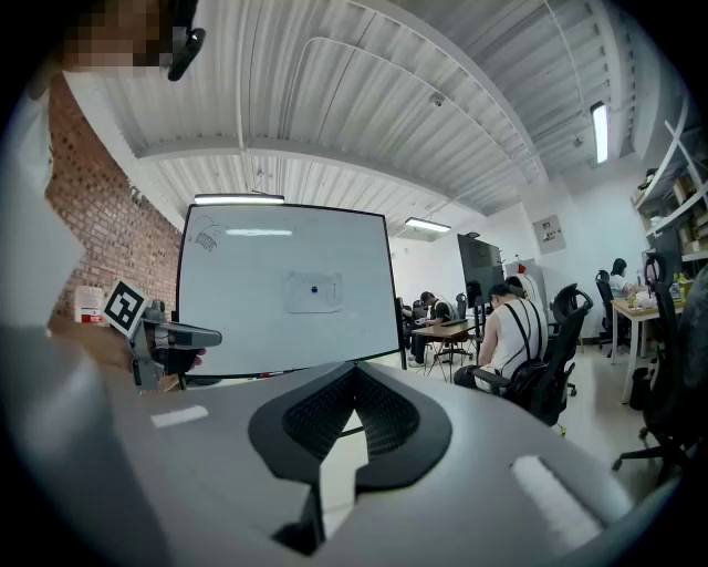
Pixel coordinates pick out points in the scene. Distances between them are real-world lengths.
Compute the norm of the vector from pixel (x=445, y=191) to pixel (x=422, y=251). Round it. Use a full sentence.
A straight line from pixel (x=445, y=191) to pixel (x=422, y=251) would be 2.0 m long.
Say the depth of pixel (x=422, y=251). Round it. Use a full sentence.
The picture puts pixel (x=422, y=251) at a depth of 4.2 m.
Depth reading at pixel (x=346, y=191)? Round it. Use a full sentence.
From where the picture was taken, pixel (x=346, y=191) is about 2.5 m away.
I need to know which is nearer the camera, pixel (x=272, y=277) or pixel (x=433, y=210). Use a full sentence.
In the comparison between pixel (x=272, y=277) and pixel (x=433, y=210), the closer to the camera is pixel (x=272, y=277).
